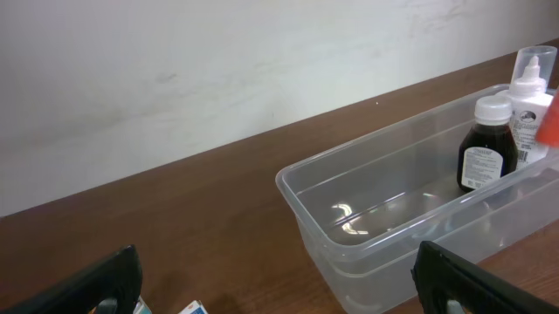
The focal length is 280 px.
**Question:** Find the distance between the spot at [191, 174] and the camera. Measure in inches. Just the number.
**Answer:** 21.3

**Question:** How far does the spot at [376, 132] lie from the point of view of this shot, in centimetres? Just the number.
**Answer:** 31.5

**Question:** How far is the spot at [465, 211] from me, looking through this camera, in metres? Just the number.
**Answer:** 0.208

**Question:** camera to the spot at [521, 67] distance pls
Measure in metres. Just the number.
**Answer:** 0.305

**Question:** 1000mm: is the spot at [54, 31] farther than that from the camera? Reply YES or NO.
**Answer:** NO.

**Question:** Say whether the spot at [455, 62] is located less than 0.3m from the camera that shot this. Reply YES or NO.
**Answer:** NO.

